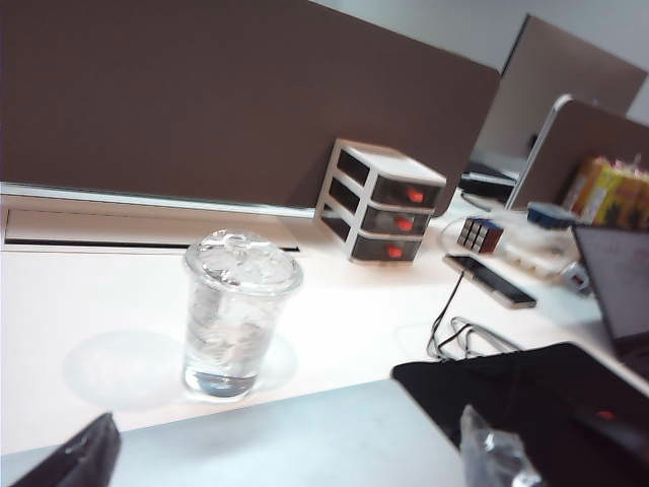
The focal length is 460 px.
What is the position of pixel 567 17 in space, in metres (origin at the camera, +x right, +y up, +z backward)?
(0.893, 0.865, -1.761)

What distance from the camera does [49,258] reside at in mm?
502

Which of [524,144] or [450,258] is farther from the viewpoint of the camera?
[524,144]

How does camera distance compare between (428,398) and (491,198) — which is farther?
(491,198)

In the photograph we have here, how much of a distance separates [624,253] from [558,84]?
0.662 metres

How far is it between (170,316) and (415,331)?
0.297 meters

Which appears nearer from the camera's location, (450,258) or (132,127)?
(132,127)

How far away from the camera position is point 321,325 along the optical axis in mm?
538

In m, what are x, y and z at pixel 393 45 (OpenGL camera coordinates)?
(0.097, 0.320, -0.741)

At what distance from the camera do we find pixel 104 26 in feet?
1.826

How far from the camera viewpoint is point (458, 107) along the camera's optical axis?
864 mm

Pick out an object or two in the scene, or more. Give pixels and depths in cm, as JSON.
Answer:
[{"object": "cup", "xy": [238, 316], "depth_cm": 34.5}]

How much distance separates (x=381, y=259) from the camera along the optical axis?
29.17 inches

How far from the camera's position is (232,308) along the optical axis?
341 millimetres

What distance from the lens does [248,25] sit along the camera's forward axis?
2.063 feet

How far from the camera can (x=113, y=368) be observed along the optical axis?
389 mm

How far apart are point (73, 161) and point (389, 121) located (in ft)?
1.626

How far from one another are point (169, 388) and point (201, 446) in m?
0.084
